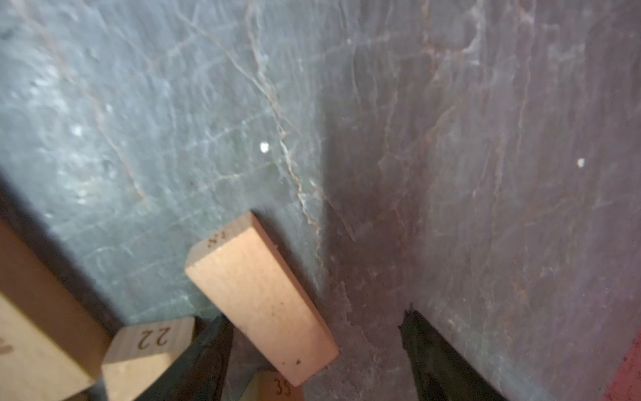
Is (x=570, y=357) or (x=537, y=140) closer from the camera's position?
(x=537, y=140)

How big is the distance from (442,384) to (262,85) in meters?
0.104

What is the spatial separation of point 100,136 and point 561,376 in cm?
45.5

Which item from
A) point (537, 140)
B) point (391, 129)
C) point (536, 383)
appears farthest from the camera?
point (536, 383)

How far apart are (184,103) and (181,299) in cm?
6.7

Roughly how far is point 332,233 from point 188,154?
63 mm

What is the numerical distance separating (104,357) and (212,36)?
0.336 feet

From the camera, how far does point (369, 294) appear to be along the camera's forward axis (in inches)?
4.90

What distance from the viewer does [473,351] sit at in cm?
18.4

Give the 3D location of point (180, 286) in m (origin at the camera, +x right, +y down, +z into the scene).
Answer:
(-0.053, 0.030, 0.086)

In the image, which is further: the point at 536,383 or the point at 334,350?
the point at 536,383

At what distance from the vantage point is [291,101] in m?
0.080

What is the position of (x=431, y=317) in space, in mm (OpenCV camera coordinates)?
(71, 70, 150)

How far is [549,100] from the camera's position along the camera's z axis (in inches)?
4.95

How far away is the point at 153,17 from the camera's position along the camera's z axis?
6.1cm

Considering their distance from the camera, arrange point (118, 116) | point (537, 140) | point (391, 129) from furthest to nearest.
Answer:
point (537, 140) → point (391, 129) → point (118, 116)

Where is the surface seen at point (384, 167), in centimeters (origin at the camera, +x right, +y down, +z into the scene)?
(2.9, -1.4, 10.3)

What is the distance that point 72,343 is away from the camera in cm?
6.9

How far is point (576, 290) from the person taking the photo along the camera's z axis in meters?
0.216

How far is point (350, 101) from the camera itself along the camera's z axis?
0.088m

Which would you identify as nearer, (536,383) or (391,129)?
(391,129)

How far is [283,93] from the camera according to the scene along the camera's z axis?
0.078 metres
